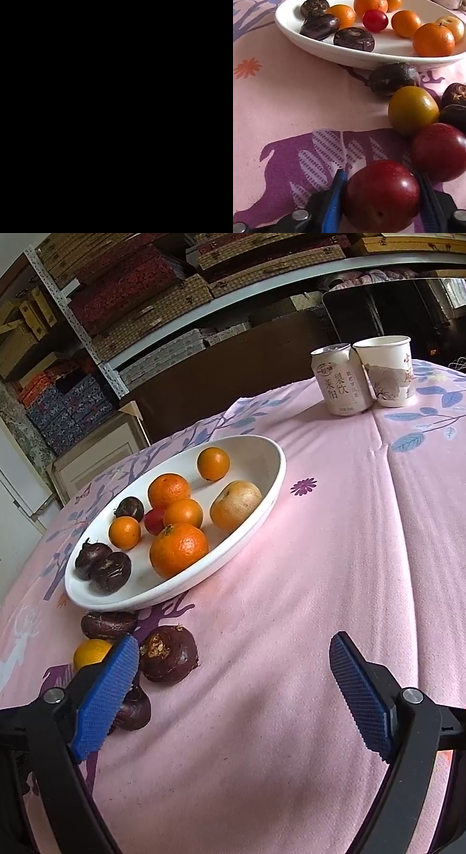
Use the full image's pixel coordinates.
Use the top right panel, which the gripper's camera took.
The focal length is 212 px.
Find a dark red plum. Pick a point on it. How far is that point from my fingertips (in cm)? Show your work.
Where the fingertips would meet: pixel (379, 178), depth ≈ 13.1 cm
Dark red plum: pixel (382, 197), depth ≈ 8.9 cm
Ahead = object depth - fingertip depth = 8.9 - 13.1 = -4.2 cm
Right of the fingertips ≈ 0.1 cm
Down from the fingertips ≈ -0.3 cm
Total distance = sqrt(ahead^2 + right^2 + down^2) = sqrt((-4.2)^2 + 0.1^2 + (-0.3)^2) = 4.2 cm
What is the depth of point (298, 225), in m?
0.068
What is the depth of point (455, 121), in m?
0.136
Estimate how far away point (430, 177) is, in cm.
12.3
